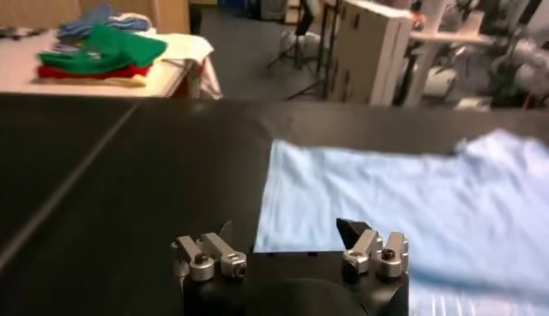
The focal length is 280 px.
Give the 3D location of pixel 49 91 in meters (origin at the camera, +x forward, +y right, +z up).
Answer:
(0.590, -0.477, 0.143)

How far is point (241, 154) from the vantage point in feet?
1.439

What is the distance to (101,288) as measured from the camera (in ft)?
0.839

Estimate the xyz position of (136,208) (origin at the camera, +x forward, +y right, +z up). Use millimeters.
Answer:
(338, -166, -59)

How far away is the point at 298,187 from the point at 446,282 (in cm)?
18.9

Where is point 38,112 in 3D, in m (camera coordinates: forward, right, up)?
(0.510, -0.433, 0.084)

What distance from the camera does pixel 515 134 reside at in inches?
21.28

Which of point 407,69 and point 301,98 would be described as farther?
point 301,98

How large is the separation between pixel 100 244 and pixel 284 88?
2.731m

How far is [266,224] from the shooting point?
32.2cm

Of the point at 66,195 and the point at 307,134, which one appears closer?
the point at 66,195

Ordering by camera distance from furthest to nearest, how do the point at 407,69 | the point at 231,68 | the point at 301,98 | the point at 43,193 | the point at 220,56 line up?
the point at 220,56 → the point at 231,68 → the point at 301,98 → the point at 407,69 → the point at 43,193

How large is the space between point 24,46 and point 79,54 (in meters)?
0.324

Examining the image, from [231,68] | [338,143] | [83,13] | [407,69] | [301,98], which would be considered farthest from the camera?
[231,68]

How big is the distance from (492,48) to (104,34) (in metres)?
1.746

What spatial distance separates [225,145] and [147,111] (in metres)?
0.196

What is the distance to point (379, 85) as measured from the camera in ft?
4.305

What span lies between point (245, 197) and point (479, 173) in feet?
1.154

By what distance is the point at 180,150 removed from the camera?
1.440 ft

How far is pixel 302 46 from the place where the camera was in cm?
353.6

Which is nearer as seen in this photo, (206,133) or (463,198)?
(463,198)

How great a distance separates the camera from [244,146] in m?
0.457

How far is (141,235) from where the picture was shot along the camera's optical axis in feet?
1.003
